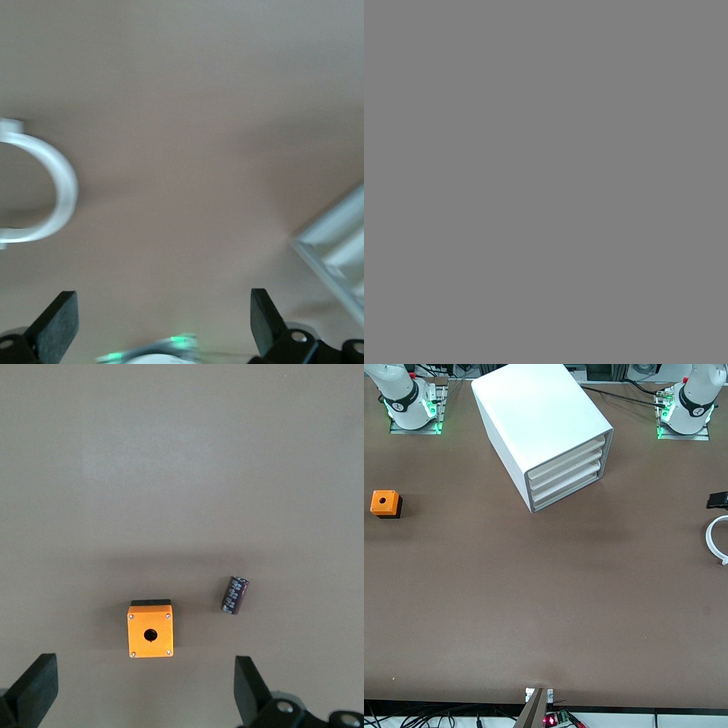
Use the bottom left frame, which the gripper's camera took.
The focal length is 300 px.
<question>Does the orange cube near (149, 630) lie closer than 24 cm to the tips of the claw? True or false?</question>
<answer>False</answer>
